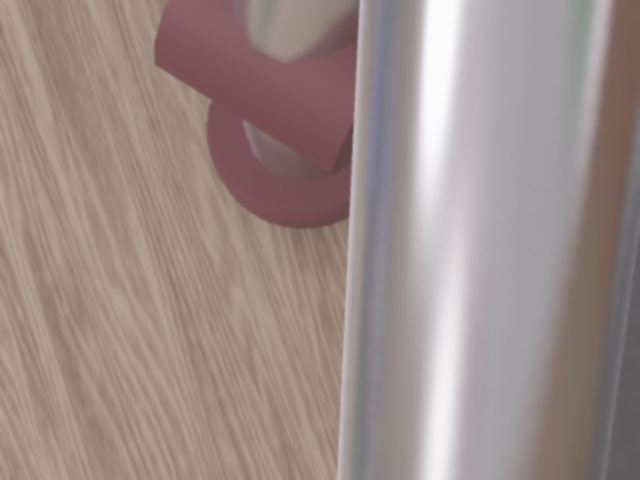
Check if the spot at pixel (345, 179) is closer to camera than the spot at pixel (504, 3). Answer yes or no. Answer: No
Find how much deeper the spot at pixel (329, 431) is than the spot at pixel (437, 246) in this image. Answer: Approximately 41.2 cm
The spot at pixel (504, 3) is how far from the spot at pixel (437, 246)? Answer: Approximately 5.0 cm
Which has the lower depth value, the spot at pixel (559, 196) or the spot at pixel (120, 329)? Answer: The spot at pixel (559, 196)
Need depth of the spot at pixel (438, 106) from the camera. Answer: Approximately 21.3 cm
